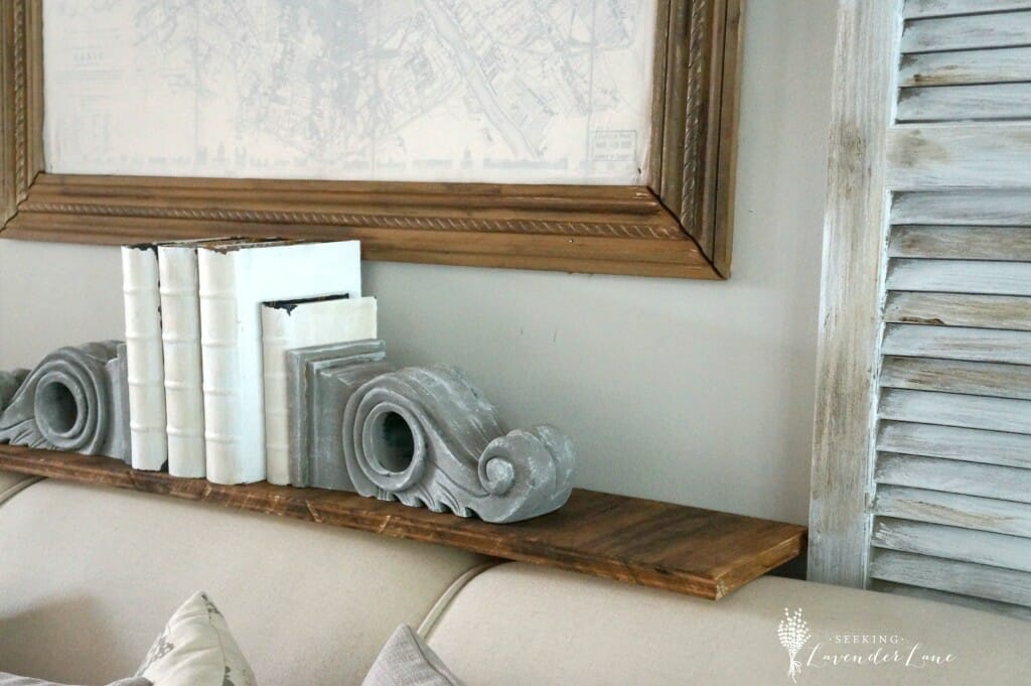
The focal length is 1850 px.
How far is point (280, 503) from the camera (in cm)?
179.2
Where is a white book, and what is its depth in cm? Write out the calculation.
Position in the image: (243, 335)
Edges: (207, 477), (286, 243)
Apparent span = √((286 - 207)² + (477 - 243)²) = 247 px
Real span ≈ 24.4 cm
Distance from the camera = focal length · real span / apparent span = 1850 · 24.4 / 247 = 182.8 cm
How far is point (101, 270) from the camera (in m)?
2.202
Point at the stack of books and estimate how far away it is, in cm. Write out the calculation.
Position in the image: (229, 347)
Edges: (146, 468), (299, 242)
Apparent span = √((299 - 146)² + (468 - 242)²) = 273 px
Real span ≈ 27.2 cm
Distance from the camera = focal length · real span / apparent span = 1850 · 27.2 / 273 = 184.3 cm
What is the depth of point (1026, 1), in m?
1.528
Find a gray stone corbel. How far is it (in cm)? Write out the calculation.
Position in the image: (417, 438)
Edges: (291, 395), (571, 488)
Apparent span = √((571 - 291)² + (488 - 395)²) = 295 px
Real span ≈ 28.0 cm
Distance from the camera = focal length · real span / apparent span = 1850 · 28.0 / 295 = 175.6 cm
